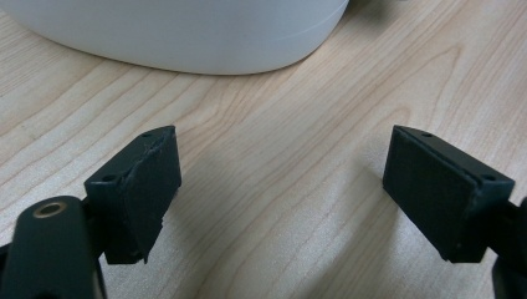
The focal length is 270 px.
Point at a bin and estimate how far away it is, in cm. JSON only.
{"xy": [188, 37], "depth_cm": 10.3}
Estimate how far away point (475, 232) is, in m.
0.062
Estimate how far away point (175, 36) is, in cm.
10.3
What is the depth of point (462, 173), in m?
0.061
